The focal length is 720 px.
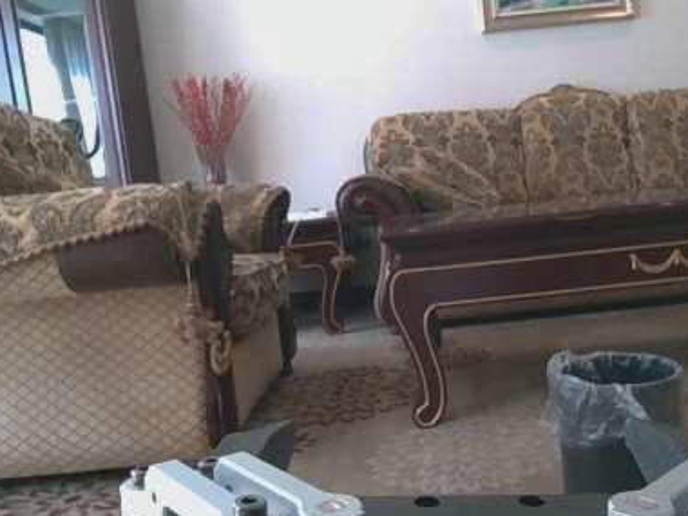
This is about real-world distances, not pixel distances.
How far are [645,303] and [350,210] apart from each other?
1.238 m

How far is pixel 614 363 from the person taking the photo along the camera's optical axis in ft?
4.212

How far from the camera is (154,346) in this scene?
5.268ft

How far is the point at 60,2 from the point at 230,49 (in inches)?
31.48

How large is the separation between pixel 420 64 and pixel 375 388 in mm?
2096

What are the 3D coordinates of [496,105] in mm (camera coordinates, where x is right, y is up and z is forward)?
(807, 799, 3697)

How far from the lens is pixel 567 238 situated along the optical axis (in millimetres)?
1700

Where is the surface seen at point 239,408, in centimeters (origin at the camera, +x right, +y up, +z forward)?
(-25.6, -37.8, 182.7)

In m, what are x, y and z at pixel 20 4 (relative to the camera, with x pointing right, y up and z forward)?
(-1.488, 1.178, 3.515)

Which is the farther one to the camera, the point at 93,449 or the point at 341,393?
the point at 341,393

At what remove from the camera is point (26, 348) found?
1.635 m

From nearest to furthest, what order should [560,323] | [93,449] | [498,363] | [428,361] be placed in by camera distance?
1. [93,449]
2. [428,361]
3. [498,363]
4. [560,323]

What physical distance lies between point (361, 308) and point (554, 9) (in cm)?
183.6

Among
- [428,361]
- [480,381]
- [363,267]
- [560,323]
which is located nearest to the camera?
[428,361]

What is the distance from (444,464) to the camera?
1542mm

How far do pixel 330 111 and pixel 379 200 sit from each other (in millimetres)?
1061

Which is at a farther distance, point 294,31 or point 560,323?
point 294,31

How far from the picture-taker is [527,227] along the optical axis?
5.563 feet

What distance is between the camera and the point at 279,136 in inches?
150.62

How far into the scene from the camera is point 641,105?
334.8cm

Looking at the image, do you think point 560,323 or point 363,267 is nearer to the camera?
point 560,323

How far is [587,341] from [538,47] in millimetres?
1871

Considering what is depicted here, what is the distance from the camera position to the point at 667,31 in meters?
3.558
